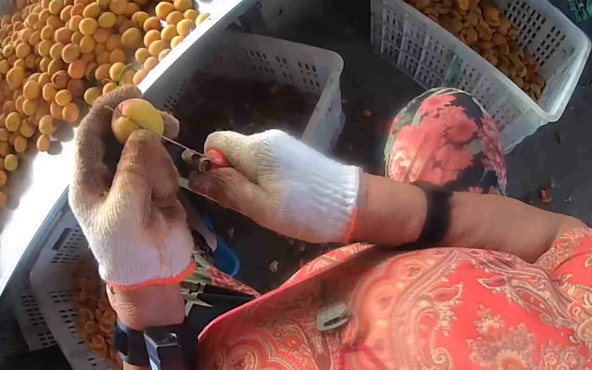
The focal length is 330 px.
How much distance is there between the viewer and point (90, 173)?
18.8 cm

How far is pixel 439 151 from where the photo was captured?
0.354 m

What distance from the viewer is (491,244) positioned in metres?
0.227

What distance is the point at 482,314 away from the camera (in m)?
0.160

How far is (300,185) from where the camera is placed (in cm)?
22.1

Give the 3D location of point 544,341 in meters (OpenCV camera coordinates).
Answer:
(0.131, 0.079, 0.123)

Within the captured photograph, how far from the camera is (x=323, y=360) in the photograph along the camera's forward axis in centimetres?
19.8

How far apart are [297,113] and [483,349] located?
2.338 feet

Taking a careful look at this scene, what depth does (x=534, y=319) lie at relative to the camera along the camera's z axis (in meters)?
0.141

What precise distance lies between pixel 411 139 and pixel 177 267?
29.9cm

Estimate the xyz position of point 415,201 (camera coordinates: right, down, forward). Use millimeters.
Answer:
(88, 12, 234)

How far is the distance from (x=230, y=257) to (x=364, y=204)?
67.2 centimetres

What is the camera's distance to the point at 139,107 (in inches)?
7.71

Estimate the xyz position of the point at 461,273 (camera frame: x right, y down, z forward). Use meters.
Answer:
(0.107, 0.056, 0.190)

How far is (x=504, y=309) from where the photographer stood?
156 millimetres
